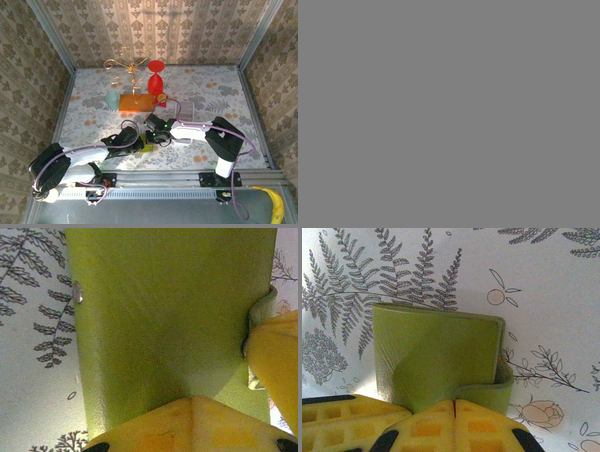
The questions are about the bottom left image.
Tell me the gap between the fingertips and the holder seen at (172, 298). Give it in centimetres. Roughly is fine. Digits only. 4
